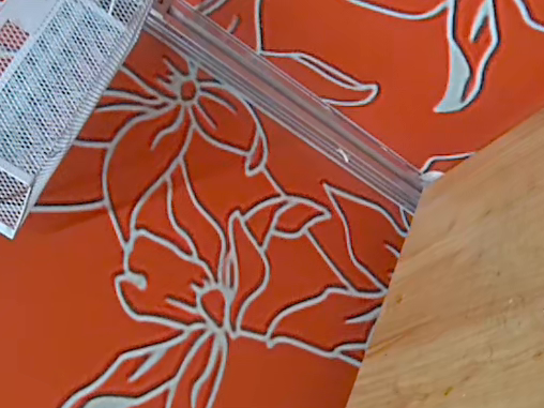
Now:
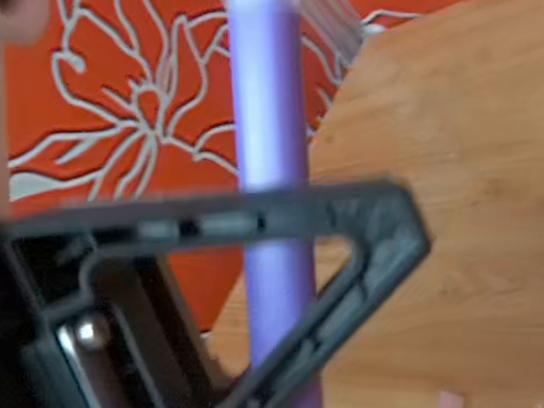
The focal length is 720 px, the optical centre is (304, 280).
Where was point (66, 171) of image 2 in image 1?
[139, 388]
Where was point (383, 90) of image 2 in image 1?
[444, 238]
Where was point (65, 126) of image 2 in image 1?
[134, 344]
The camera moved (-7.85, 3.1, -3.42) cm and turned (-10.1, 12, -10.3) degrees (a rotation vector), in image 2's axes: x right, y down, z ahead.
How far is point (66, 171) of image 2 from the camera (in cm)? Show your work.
Match in image 1: (139, 388)
Lens distortion: small, but non-square pixels can throw off triangulation
Depth ≈ 68.3 cm
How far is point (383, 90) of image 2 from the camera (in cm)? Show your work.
Match in image 1: (444, 238)
Lens distortion: small, but non-square pixels can throw off triangulation
Depth ≈ 75.5 cm
